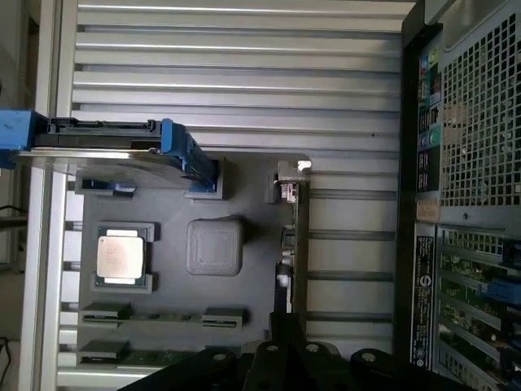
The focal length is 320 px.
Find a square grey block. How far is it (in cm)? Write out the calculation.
Location: (214, 240)
Endpoints: (214, 219), (214, 275)
Apparent size = 275 - 219 = 56 px
Real size ≈ 2.9 cm
Depth = focal length · real size / apparent size = 320 · 2.9 / 56 = 16.6 cm
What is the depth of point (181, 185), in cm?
27.5
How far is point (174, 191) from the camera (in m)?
0.309
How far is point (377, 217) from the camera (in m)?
0.312
